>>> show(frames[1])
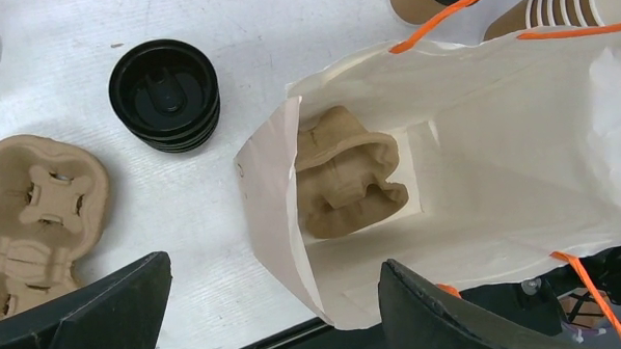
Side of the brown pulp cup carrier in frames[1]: left.
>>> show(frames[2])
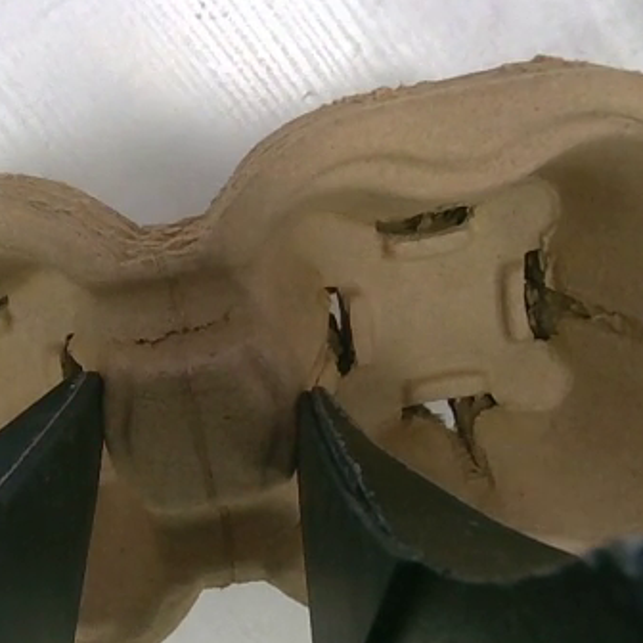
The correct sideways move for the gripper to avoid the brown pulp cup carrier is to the left.
